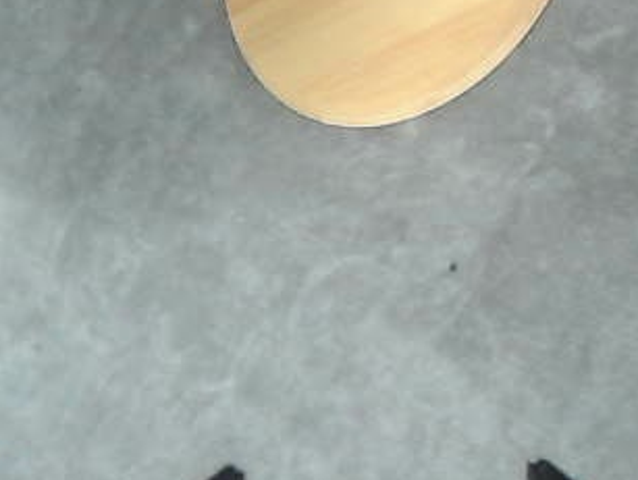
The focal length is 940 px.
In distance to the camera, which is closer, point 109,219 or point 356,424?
point 356,424

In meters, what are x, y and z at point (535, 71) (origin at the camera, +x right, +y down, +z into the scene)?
(0.075, -0.058, 0.324)

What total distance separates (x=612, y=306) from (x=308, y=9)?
0.164m

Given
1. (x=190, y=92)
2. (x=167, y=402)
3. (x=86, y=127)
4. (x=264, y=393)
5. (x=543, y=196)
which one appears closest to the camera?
(x=543, y=196)

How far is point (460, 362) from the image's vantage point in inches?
12.51

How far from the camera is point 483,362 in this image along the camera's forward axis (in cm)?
31.3

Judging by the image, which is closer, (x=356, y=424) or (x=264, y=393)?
(x=356, y=424)

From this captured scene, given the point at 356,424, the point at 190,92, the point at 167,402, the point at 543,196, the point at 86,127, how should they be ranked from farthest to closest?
the point at 86,127 → the point at 190,92 → the point at 167,402 → the point at 356,424 → the point at 543,196

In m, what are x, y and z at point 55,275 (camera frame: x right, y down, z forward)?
(-0.119, 0.016, 0.435)

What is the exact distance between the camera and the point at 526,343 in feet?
1.005

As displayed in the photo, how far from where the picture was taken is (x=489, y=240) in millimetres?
321

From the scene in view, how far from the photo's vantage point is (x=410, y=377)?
0.327m

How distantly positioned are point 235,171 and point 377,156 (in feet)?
0.220

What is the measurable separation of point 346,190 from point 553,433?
121 mm

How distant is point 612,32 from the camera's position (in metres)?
0.312

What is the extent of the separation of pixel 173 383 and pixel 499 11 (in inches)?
7.60

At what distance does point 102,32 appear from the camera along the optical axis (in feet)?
1.476

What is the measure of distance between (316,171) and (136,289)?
0.099m

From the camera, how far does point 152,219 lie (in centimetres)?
40.9

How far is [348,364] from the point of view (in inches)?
13.46

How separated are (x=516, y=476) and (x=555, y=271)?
0.068m

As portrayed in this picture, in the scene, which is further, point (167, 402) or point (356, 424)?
point (167, 402)

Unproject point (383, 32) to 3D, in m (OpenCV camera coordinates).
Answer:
(0.024, -0.076, 0.347)
